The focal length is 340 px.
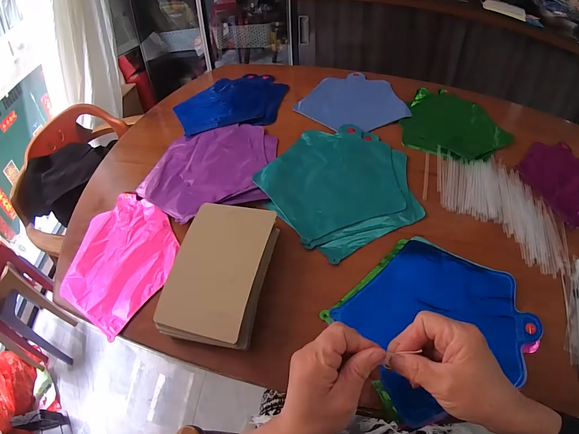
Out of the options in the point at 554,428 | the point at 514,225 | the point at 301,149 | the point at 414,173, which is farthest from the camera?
the point at 301,149

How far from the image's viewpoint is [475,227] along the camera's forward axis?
445 millimetres

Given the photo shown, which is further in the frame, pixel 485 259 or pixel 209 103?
pixel 209 103

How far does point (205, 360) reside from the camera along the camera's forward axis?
377 mm

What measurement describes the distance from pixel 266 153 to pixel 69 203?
590 millimetres

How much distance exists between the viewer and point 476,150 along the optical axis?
549 mm

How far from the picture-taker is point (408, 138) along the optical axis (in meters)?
0.592

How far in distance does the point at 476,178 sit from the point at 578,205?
22.2 cm

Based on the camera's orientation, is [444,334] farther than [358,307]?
No

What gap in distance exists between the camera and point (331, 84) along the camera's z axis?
739 millimetres

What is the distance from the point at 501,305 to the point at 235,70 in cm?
82.8

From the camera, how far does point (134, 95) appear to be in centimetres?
166.7

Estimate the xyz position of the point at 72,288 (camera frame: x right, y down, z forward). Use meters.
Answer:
(-0.367, 0.105, 0.459)

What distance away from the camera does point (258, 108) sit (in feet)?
2.282

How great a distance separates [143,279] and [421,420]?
408 millimetres

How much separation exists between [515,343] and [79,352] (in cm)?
162.3

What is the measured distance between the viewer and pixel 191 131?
669mm

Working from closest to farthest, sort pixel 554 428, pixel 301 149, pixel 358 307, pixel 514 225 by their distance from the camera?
pixel 554 428 → pixel 358 307 → pixel 514 225 → pixel 301 149

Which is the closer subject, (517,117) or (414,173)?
(414,173)

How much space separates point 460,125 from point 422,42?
81.1 cm

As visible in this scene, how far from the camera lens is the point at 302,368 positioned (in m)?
0.237

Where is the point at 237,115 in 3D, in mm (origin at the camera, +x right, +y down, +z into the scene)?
(-116, -215, 686)

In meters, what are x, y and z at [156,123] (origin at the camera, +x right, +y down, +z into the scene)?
(-0.324, -0.221, 0.730)
